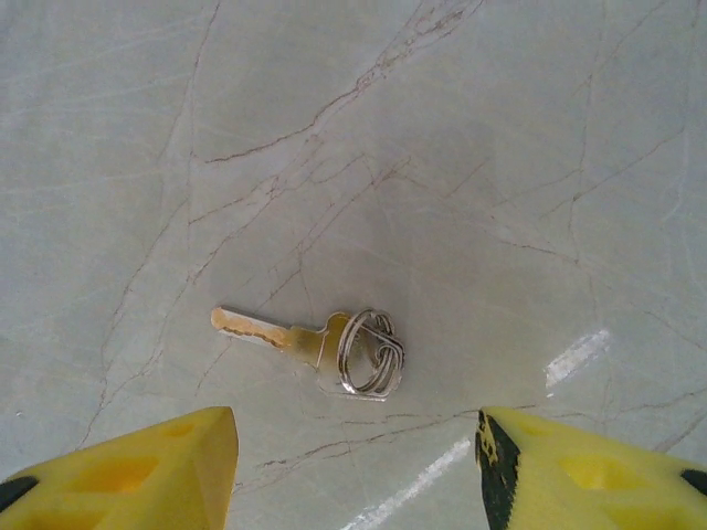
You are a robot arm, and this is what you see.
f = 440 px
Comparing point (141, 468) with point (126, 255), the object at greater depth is point (126, 255).
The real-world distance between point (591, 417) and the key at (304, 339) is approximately 7.5 cm.
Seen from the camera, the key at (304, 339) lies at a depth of 11.5 cm.
